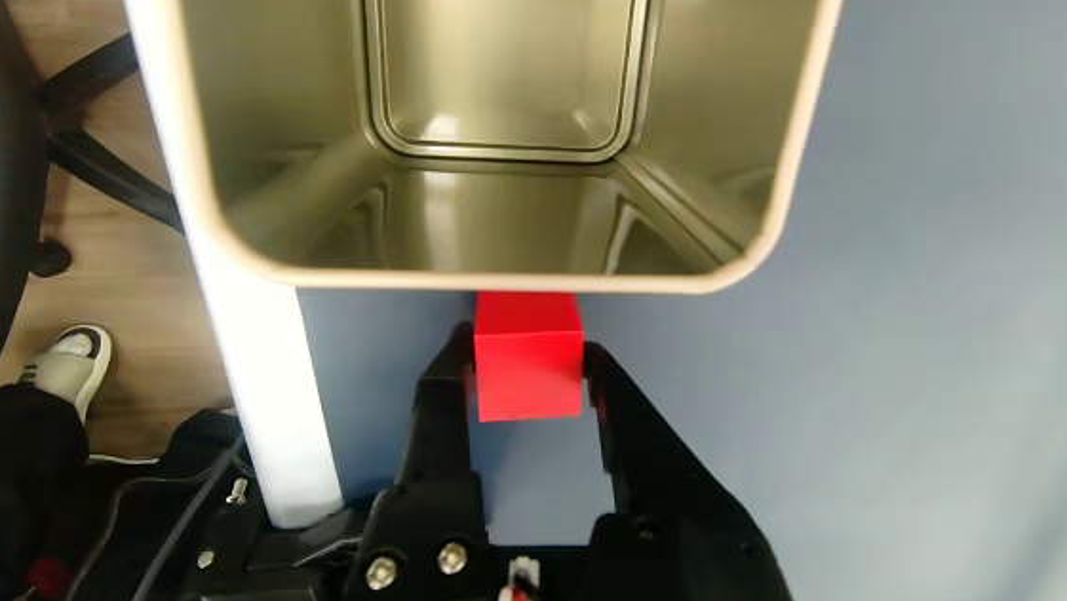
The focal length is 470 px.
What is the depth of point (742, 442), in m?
0.206
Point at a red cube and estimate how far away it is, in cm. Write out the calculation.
Location: (529, 358)
Edges: (474, 356), (582, 356)
Size in the image = 582 - 474 = 108 px
Real size ≈ 3.1 cm
Distance = focal length * real size / size in the image = 470 * 3.1 / 108 = 13.5 cm
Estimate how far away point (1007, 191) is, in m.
0.186
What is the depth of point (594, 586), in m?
0.075
